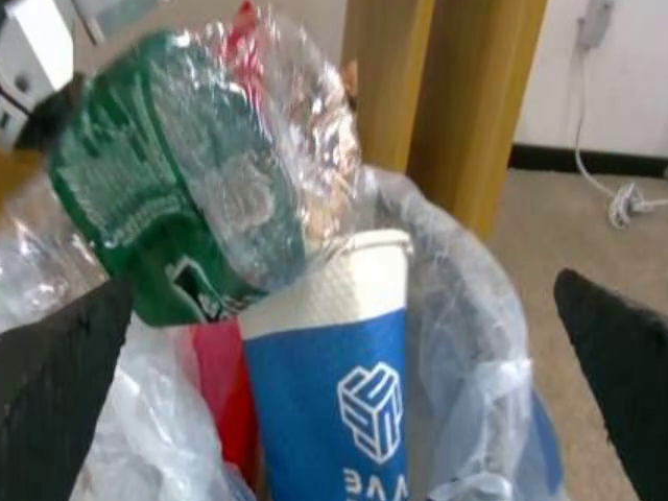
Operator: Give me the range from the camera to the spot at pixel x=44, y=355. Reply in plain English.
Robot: The spot at pixel x=44, y=355 lies at roughly 3.2 in from the camera.
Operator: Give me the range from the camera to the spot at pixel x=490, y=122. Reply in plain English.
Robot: The spot at pixel x=490, y=122 lies at roughly 23.0 in from the camera.
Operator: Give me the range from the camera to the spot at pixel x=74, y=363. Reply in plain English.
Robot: The spot at pixel x=74, y=363 lies at roughly 3.5 in from the camera.
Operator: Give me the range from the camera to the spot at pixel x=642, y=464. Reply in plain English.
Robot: The spot at pixel x=642, y=464 lies at roughly 3.7 in from the camera.
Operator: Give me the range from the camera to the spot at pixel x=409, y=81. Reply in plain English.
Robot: The spot at pixel x=409, y=81 lies at roughly 23.4 in from the camera.
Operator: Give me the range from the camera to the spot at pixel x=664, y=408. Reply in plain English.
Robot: The spot at pixel x=664, y=408 lies at roughly 3.5 in from the camera.
